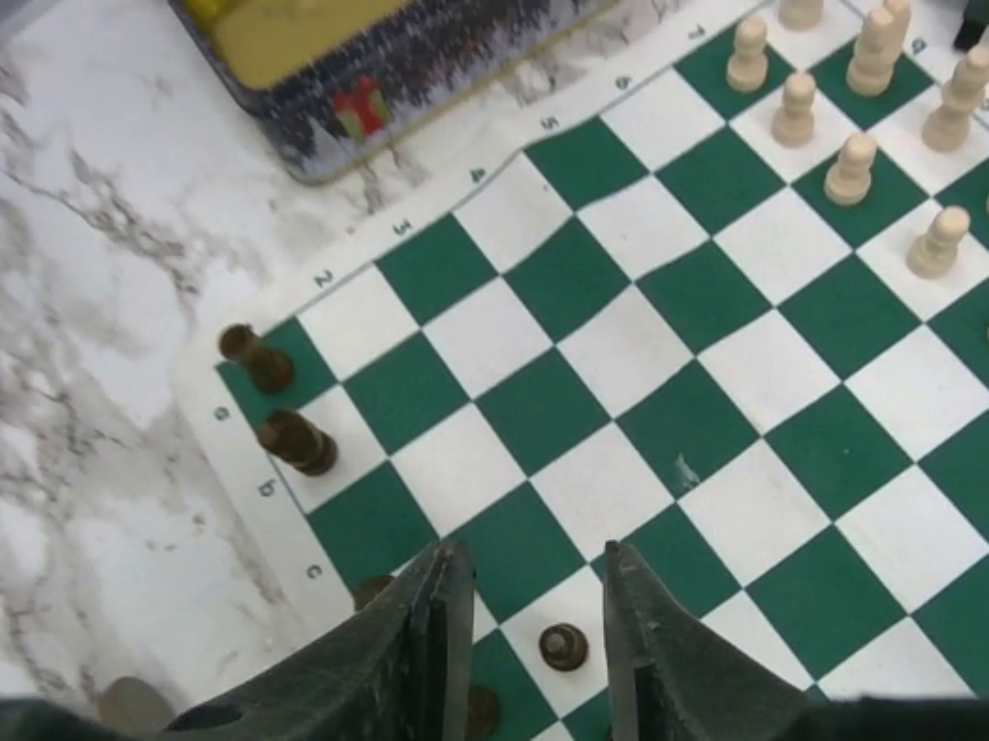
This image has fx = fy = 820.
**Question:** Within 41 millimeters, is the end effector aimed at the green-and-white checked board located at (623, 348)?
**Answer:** no

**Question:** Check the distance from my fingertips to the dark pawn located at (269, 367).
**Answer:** 192 millimeters

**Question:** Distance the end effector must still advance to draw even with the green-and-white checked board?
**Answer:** 141 millimeters

